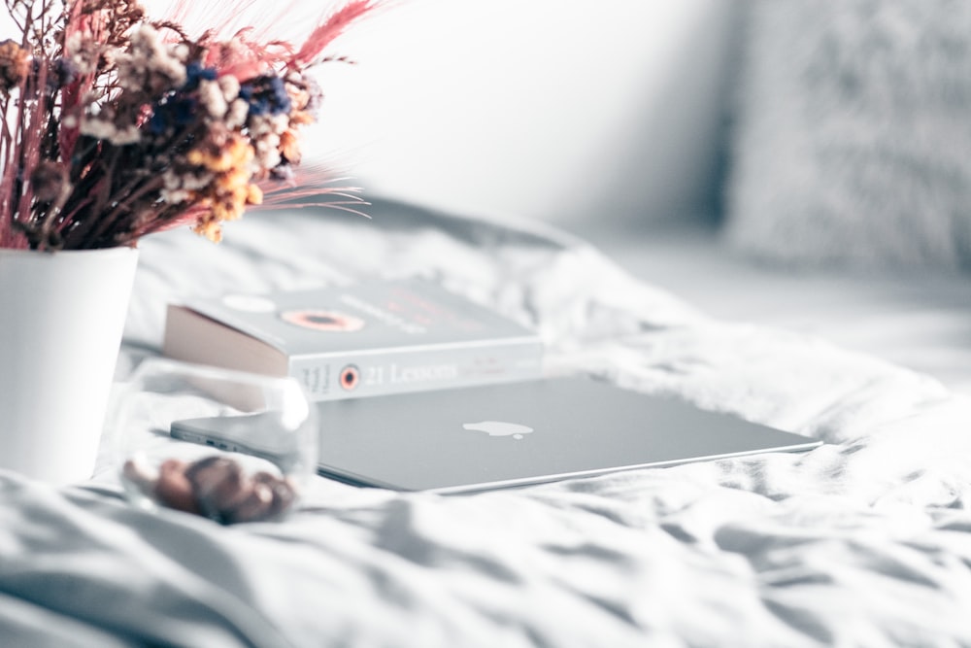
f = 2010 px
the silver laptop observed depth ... 1006 mm.
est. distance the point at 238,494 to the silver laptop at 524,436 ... 219 mm.
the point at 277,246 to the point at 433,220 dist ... 135 mm.
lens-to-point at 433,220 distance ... 1463 mm.
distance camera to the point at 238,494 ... 824 mm.
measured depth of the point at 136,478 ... 832 mm.
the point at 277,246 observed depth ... 1382 mm.
